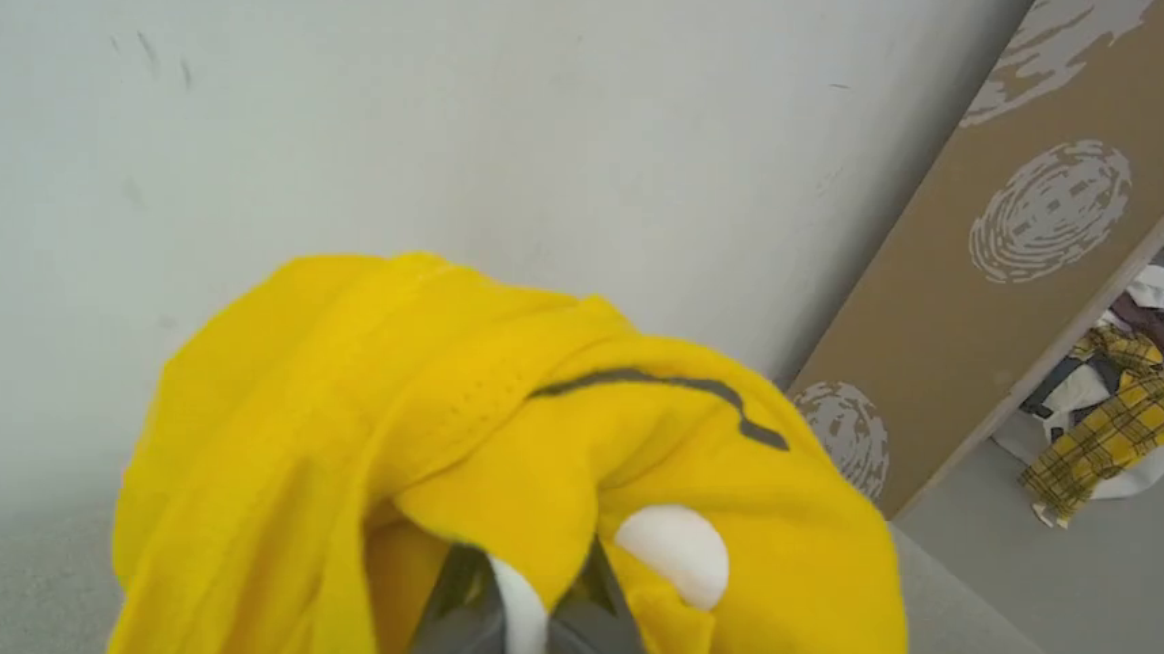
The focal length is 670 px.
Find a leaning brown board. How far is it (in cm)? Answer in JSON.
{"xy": [1057, 216], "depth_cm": 73.9}
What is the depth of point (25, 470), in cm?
44.4
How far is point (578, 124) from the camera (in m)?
0.521
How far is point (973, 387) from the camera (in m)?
0.855
